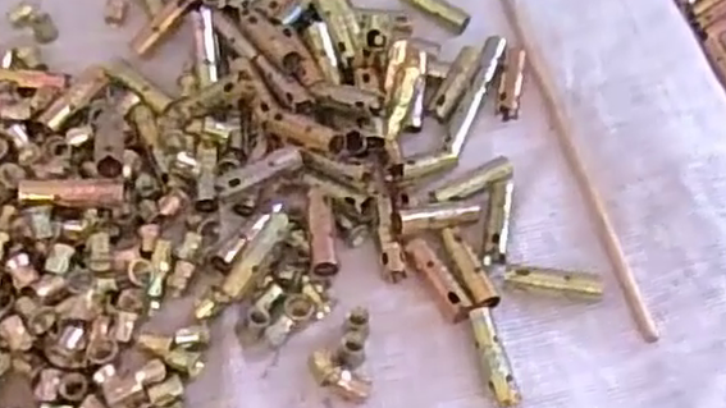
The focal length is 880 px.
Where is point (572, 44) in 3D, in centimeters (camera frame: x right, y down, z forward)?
(11.0, -8.4, 45.9)

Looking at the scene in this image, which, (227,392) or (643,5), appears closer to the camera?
(227,392)

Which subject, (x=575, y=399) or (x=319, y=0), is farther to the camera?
(x=319, y=0)

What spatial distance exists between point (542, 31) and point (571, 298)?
0.521ft

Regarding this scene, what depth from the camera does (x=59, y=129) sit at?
0.40m

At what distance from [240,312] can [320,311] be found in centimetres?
3.3

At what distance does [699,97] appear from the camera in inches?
17.71

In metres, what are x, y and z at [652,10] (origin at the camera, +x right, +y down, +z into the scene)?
(0.160, -0.107, 0.481)

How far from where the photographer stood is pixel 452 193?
15.62 inches

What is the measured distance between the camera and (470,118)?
422 millimetres

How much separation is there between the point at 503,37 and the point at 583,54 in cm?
4.2

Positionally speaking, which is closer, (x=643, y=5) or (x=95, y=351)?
(x=95, y=351)

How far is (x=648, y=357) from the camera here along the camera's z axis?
35.7 centimetres

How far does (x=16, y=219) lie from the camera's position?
1.208 ft

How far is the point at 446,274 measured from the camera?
1.210 feet

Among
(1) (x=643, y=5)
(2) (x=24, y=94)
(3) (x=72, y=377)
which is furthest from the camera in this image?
(1) (x=643, y=5)

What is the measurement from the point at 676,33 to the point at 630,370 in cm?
20.9

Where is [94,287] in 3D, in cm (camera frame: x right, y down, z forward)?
(-10.8, 3.4, 36.1)

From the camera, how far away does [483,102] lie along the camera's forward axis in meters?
0.43

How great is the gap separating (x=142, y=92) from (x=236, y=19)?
0.06 metres

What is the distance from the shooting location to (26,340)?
0.34m

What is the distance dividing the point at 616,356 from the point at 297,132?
16.5 centimetres

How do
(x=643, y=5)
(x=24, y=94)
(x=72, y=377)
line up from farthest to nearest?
(x=643, y=5) → (x=24, y=94) → (x=72, y=377)
